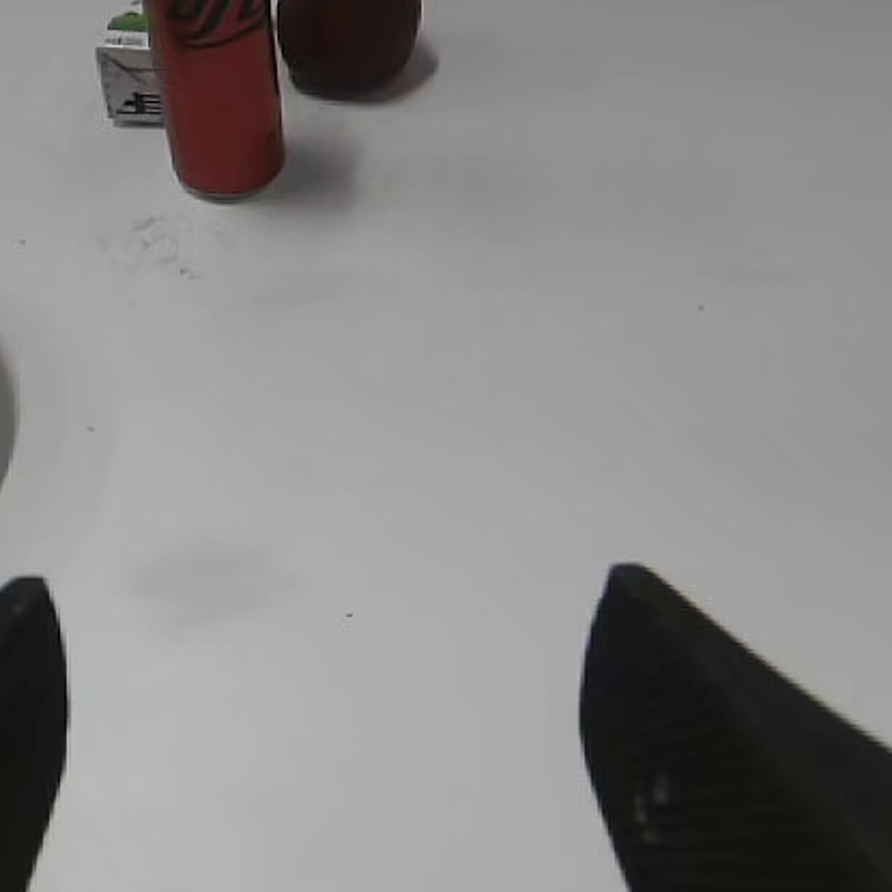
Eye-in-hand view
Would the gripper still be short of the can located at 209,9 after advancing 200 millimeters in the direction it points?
yep
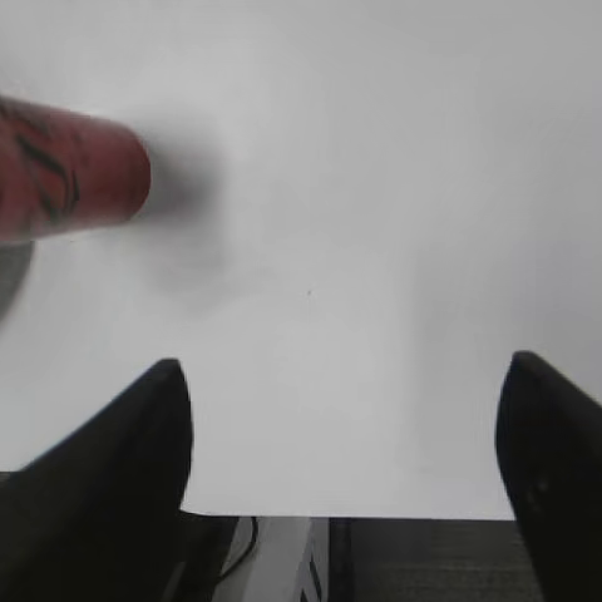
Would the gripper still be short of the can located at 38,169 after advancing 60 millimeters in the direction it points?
yep
